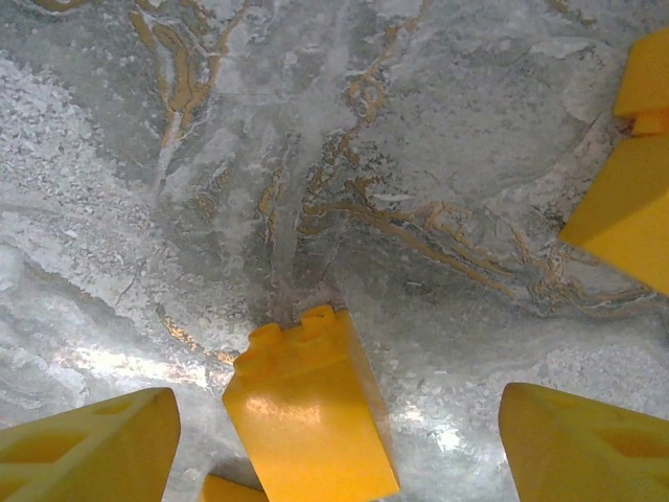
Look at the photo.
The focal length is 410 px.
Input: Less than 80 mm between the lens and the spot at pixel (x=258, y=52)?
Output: Nope.
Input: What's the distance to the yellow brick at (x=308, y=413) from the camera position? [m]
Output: Around 0.092 m.
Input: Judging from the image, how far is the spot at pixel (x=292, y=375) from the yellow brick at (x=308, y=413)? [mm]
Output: Around 9 mm.
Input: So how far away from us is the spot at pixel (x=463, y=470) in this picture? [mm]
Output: Around 132 mm.
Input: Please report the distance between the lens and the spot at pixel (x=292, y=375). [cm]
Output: Around 9.2 cm.
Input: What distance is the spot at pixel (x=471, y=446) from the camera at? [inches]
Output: Around 5.1 in.
